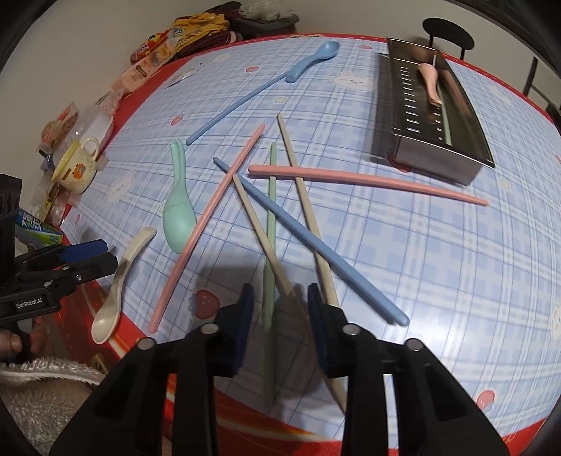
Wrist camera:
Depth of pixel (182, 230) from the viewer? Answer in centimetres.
Approx. 17.6 cm
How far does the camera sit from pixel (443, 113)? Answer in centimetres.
Approx. 16.8 cm
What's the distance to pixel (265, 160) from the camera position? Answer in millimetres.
Approx. 200 mm
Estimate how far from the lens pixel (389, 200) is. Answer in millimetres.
Approx. 155 mm
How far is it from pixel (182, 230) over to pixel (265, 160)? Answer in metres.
Approx. 0.102 m
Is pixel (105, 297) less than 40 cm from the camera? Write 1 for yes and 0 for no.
1
